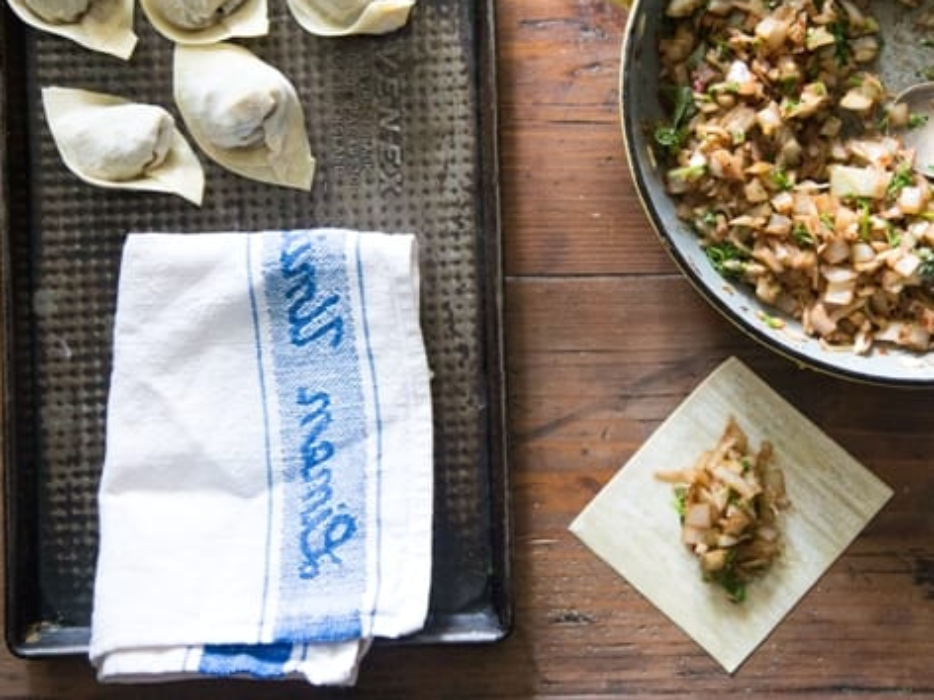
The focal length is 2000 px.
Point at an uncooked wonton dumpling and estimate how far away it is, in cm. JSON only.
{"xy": [121, 143], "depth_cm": 94.4}
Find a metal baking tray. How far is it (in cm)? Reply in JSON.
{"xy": [365, 178], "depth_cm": 96.9}
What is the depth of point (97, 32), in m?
0.957
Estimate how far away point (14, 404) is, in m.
0.955
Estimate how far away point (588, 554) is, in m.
0.985
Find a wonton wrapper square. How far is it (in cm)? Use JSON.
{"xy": [653, 517], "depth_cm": 98.3}
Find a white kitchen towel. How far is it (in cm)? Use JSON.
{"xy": [264, 455], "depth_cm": 96.2}
